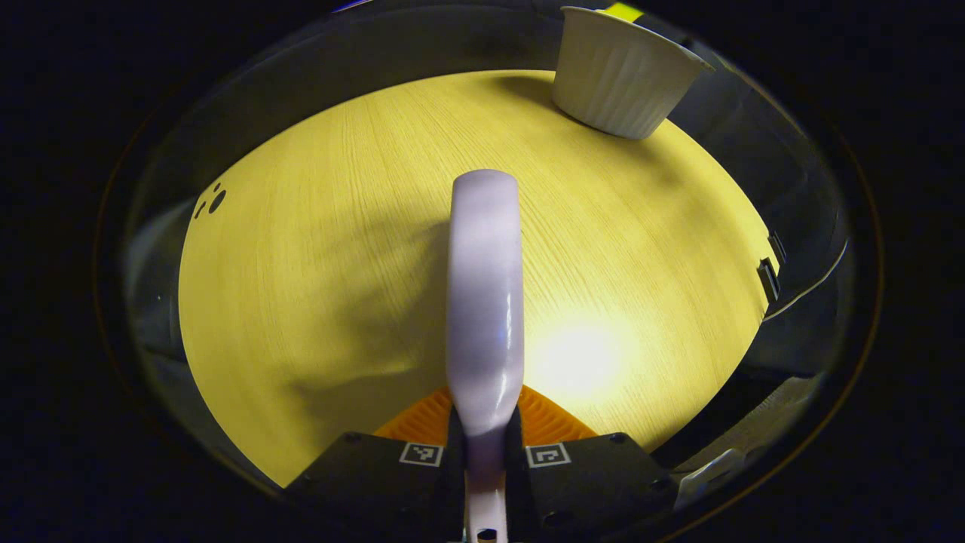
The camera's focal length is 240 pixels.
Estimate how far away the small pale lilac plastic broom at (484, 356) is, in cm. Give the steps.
Actual size ≈ 3.5 cm
Edge pixels: (446, 356), (523, 356)
Size in the image = 523 - 446 = 77 px
Distance from the camera = focal length * actual size / size in the image = 240 * 3.5 / 77 = 10.9 cm
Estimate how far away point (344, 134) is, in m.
0.221
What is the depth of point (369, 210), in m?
0.187
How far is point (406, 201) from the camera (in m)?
0.191
